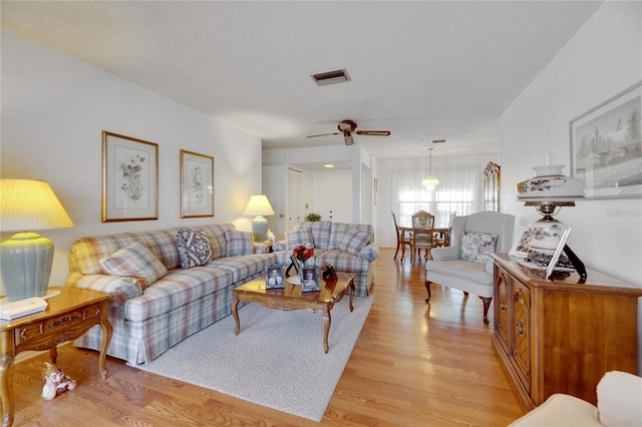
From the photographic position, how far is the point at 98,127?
256 centimetres

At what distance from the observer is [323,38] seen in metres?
2.05

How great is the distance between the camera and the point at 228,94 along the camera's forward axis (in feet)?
10.2

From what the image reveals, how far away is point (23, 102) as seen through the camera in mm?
2057

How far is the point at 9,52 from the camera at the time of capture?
1.98 m

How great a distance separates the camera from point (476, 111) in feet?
12.0

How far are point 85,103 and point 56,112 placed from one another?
0.27m

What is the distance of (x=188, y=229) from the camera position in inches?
125

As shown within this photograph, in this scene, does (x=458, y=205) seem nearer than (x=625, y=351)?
No

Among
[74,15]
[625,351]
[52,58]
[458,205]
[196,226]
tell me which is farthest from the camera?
[458,205]

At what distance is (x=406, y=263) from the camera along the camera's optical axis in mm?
5445

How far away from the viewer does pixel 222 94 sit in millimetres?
3107

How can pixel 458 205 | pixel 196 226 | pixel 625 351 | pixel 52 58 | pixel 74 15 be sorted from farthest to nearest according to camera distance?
pixel 458 205
pixel 196 226
pixel 52 58
pixel 74 15
pixel 625 351

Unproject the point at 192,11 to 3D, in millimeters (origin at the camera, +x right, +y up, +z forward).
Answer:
(-854, 1339, 1766)

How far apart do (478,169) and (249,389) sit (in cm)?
687

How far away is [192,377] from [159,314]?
56 centimetres

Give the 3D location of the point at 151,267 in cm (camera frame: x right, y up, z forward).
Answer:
(-148, -47, 233)

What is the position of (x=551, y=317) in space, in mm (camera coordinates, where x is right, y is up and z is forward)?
(1186, -535, 1373)

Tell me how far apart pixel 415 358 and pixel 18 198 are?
2941 millimetres

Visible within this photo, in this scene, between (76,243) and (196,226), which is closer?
(76,243)

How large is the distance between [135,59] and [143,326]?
7.43 ft

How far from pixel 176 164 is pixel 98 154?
0.90 m

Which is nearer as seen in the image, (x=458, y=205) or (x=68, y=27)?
(x=68, y=27)
